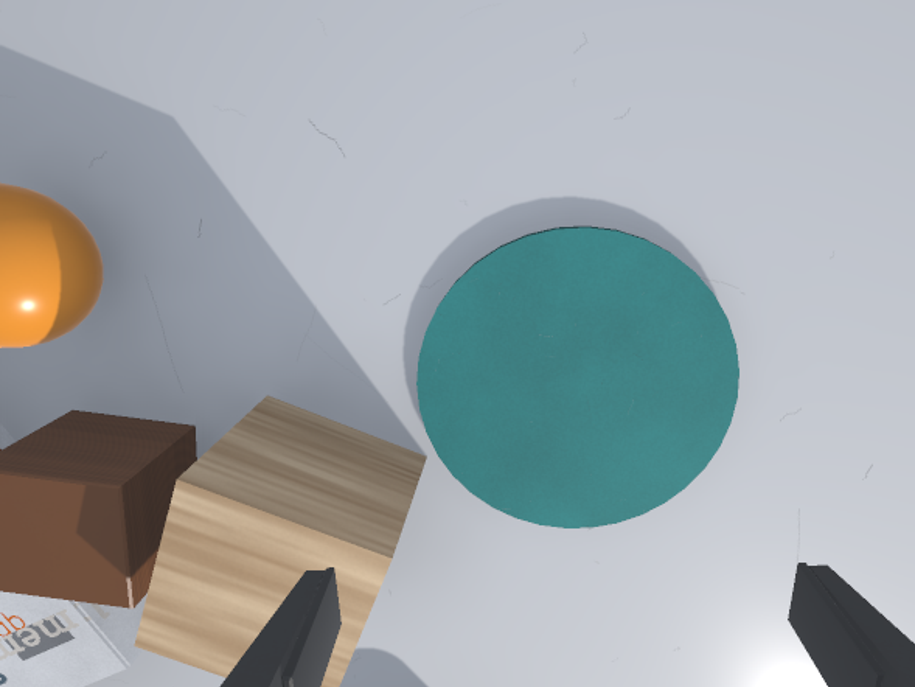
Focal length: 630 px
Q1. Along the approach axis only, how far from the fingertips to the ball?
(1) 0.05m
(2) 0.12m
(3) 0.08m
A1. 1

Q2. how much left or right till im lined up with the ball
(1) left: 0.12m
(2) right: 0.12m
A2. 1

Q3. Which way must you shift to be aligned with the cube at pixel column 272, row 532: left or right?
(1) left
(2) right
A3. 1

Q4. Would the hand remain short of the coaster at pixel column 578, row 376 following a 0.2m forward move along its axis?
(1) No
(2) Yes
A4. 1

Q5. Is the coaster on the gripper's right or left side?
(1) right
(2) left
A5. 1

